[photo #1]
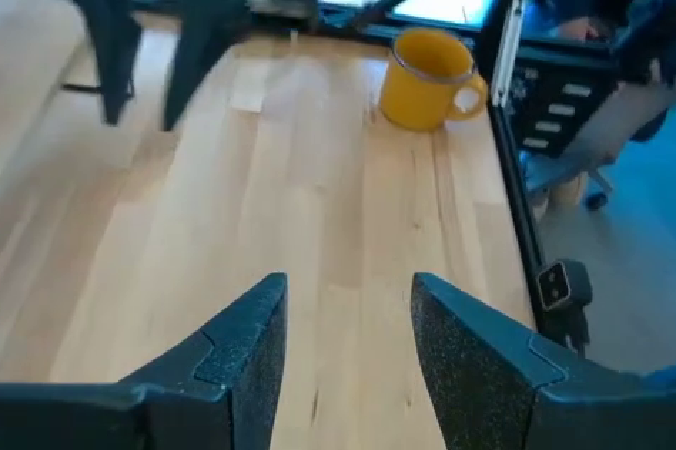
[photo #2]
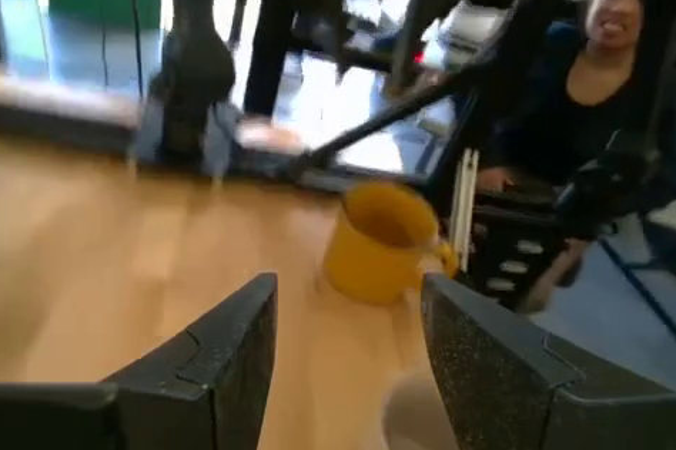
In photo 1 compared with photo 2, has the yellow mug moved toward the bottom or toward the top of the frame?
Toward the top.
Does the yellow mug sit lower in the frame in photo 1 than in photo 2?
No.
